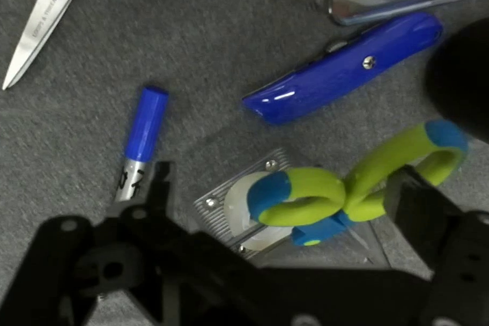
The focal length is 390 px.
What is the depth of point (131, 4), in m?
0.219
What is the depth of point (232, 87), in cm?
25.2
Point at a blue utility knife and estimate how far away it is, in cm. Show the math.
Pixel: (321, 81)
Edges: (259, 114), (436, 18)
Size in pixels = sqrt((436 - 259)^2 + (114 - 18)^2) = 201 px
Real size: about 12.9 cm
Depth = focal length * real size / size in pixels = 390 * 12.9 / 201 = 25.0 cm
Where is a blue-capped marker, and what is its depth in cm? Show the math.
Pixel: (155, 96)
Edges: (127, 142), (153, 149)
Size in pixels = sqrt((153 - 127)^2 + (149 - 142)^2) = 27 px
Real size: about 1.6 cm
Depth = focal length * real size / size in pixels = 390 * 1.6 / 27 = 23.1 cm
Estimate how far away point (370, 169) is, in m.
0.160
